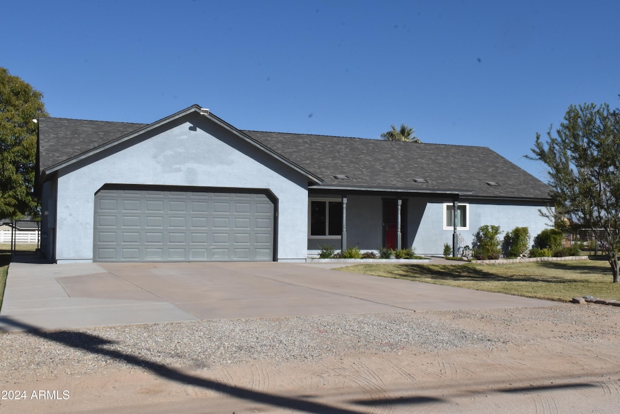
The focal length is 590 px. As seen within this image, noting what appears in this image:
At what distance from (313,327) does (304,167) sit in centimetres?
1595

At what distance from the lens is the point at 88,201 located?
17.8m

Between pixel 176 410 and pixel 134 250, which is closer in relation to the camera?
pixel 176 410

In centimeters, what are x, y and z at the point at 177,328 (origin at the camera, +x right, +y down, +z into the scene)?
(-176, 161, 784)

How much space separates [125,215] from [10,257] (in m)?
9.19

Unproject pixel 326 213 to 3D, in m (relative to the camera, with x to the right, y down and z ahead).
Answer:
(0.64, 0.27, 23.59)

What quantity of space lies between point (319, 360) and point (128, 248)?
13.2 metres

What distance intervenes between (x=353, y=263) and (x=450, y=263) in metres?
3.57

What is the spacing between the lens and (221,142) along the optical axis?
1928 cm

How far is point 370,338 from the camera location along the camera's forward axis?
7.54 m

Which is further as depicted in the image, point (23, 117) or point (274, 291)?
point (23, 117)

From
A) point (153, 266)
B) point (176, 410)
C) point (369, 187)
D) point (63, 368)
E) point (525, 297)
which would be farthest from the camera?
point (369, 187)

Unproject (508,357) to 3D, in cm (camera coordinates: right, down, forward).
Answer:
(227, 172, 673)

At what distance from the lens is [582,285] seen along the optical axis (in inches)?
583

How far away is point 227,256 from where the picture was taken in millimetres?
19453

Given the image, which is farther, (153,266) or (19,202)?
(19,202)

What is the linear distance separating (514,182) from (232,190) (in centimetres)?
1470

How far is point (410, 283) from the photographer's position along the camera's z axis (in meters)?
14.3

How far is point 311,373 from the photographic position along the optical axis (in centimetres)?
594

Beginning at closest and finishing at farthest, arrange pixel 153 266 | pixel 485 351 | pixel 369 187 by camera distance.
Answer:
pixel 485 351 → pixel 153 266 → pixel 369 187

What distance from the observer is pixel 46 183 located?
22.5 m

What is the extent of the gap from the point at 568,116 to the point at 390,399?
12.8 meters

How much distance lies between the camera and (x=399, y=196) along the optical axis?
23.5 metres
